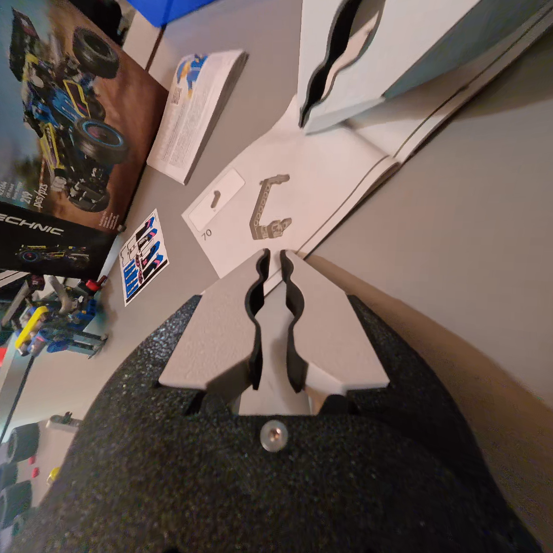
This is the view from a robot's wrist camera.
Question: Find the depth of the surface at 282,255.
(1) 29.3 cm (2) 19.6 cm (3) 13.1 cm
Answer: (3) 13.1 cm

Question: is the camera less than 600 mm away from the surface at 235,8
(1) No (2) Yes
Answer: (2) Yes

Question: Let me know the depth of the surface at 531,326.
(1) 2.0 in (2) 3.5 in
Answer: (2) 3.5 in

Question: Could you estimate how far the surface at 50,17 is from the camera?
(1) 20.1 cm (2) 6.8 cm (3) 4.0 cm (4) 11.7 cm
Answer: (1) 20.1 cm

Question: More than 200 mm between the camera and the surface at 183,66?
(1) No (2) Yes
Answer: (2) Yes

